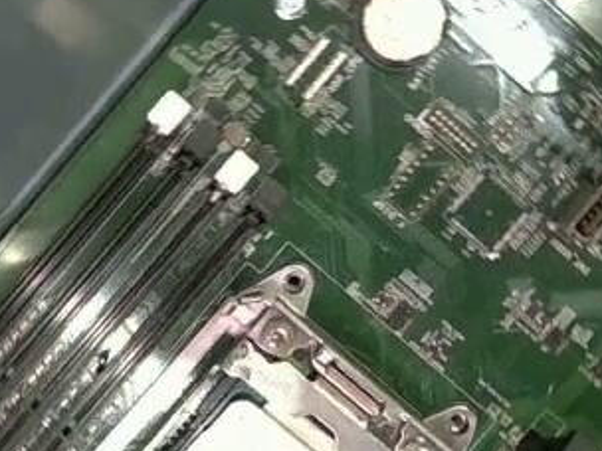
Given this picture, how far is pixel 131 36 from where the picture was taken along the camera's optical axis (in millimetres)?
172

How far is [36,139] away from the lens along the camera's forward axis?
6.59 inches

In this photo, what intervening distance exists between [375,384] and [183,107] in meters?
0.084

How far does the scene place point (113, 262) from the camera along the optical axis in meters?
0.197

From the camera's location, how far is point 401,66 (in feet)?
0.642

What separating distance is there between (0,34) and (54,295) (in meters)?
0.099

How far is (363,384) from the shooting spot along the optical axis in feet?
0.653

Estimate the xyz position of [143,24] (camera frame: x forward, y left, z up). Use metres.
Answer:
(0.174, 0.035, 0.045)

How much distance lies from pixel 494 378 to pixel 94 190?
4.47 inches

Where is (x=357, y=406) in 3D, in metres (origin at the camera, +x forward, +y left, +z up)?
(0.200, -0.014, -0.046)

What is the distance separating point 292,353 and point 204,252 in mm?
34

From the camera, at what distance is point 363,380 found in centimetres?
19.9

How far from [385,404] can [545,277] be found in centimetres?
5.3

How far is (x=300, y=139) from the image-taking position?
0.653ft

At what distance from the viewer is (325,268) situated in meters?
0.202

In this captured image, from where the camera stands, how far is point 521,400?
207mm

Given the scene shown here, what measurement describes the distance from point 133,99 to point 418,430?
0.111 meters

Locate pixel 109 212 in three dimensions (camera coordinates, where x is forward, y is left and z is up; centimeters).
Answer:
(19.5, 4.8, 0.3)
